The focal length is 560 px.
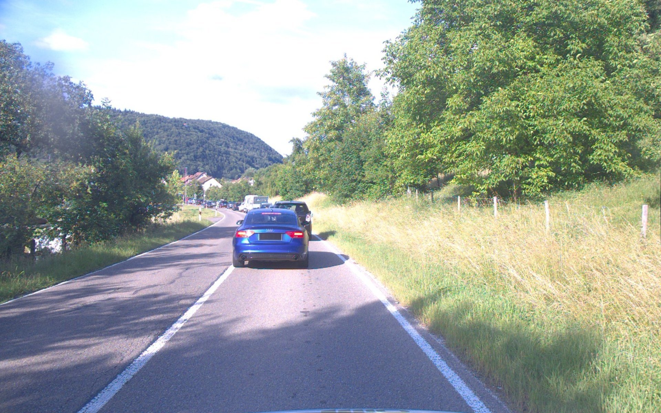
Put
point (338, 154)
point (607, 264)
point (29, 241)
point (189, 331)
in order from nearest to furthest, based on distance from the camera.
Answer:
point (189, 331) < point (607, 264) < point (29, 241) < point (338, 154)

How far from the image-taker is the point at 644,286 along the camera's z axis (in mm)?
6563

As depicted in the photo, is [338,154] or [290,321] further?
[338,154]

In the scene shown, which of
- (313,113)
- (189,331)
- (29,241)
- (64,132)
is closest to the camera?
(189,331)

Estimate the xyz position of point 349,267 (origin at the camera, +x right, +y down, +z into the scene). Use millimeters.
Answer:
(324, 1514, 13617)

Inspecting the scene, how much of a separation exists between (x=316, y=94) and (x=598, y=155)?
38.1 meters

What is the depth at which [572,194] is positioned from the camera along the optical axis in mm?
19298

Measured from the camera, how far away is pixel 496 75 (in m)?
19.5

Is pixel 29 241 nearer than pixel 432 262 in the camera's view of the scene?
No

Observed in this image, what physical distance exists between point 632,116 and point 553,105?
107 inches

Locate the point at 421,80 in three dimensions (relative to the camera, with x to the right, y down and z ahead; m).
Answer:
(3.07, -4.21, 20.02)

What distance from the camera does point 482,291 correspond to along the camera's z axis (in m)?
8.81

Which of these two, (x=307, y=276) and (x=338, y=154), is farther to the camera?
(x=338, y=154)

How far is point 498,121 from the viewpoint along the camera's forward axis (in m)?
18.0

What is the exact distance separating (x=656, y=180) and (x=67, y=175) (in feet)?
59.3

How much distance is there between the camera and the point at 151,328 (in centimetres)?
680

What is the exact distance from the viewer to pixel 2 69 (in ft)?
65.7

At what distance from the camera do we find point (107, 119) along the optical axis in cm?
2054

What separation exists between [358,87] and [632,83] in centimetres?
3627

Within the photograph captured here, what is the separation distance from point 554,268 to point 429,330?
2.35 m

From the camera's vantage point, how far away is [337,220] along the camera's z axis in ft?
116

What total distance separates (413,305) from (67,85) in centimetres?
1654

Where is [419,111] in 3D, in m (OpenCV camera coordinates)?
(3.24, -3.39, 21.52)
